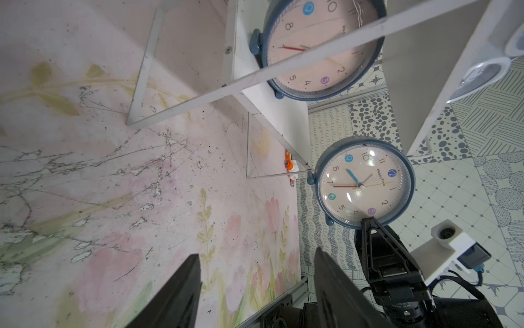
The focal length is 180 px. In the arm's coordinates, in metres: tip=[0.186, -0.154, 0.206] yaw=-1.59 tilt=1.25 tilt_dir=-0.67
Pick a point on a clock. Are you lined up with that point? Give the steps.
Clock: pixel (363, 178)
Spot straight below the gripper: (85, 252)
Offset right in the picture ≈ 0.189 m
Offset up in the picture ≈ 0.083 m
Picture right, in the arm's axes = (cos(yaw), sin(yaw)) = (cos(-1.59), sin(-1.59)) = (-0.019, -1.000)
Picture up, in the arm's axes = (-sin(yaw), cos(yaw)) = (1.000, -0.019)
Move = offset right · picture right + offset up · picture up = 0.189 · (-0.019, -1.000) + 0.083 · (1.000, -0.019) = (0.079, -0.191) m
Target = tip + move = (0.186, -0.154) + (0.079, -0.191) = (0.265, -0.345) m
Distance to move = √(0.079² + (-0.191)²) = 0.207 m
Lined up (within 0.02 m)? 0.207 ≥ 0.02, so no
